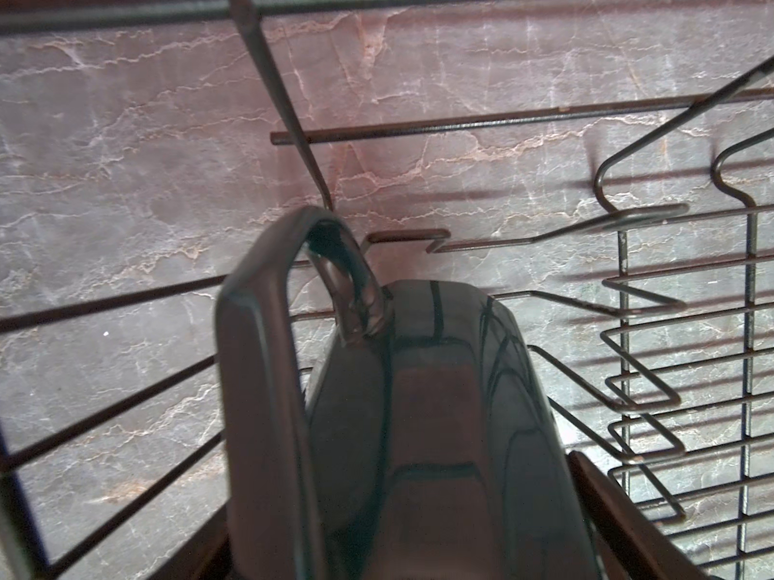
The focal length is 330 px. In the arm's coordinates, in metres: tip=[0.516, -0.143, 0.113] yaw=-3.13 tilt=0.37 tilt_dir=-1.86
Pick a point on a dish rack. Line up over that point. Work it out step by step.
Dish rack: pixel (749, 534)
Where the gripper would land: (403, 361)
Gap right in the picture ≈ 0.250 m
Gap up in the picture ≈ -0.136 m
Picture right, in the arm's axes = (cos(yaw), sin(yaw)) = (cos(-3.13), sin(-3.13)) = (-1.000, -0.012)
Picture up, in the arm's axes = (-sin(yaw), cos(yaw)) = (0.012, -1.000)
Move = gap right * picture right + gap up * picture up = 0.250 * (-1.000, -0.012) + (-0.136) * (0.012, -1.000) = (-0.252, 0.133) m
Target = tip + move = (0.516, -0.143) + (-0.252, 0.133) = (0.264, -0.010) m
Length of the move = sqrt((-0.252)^2 + 0.133^2) = 0.285 m
Lined up to begin with (within 0.02 m)? 0.285 >= 0.02, so no
